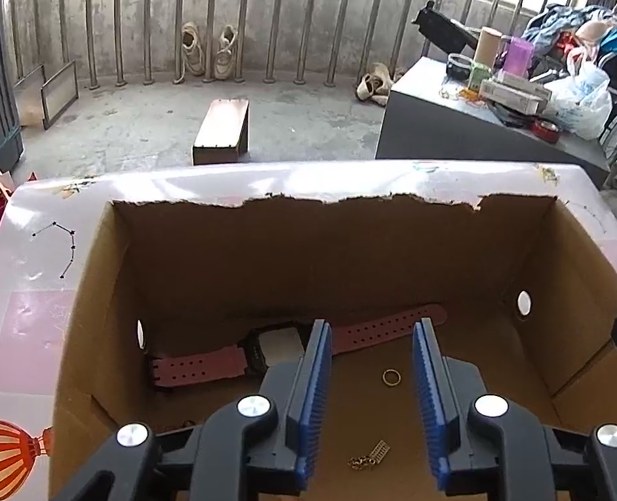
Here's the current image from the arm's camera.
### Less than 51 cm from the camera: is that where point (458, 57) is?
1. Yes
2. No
2. No

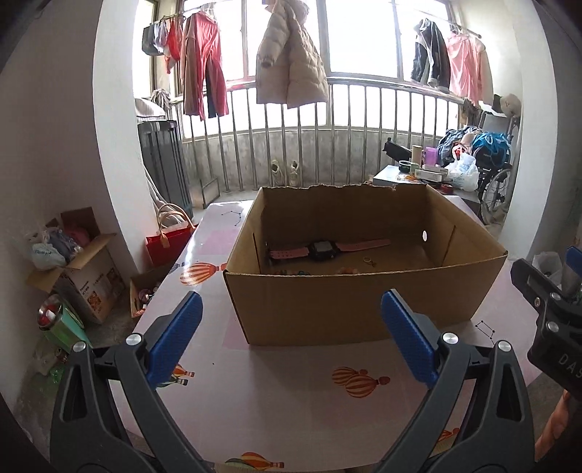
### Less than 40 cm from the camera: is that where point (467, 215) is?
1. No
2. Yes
2. Yes

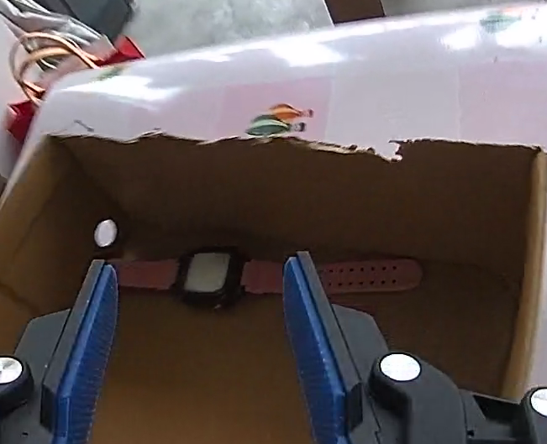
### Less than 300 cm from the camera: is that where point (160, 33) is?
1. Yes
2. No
1. Yes

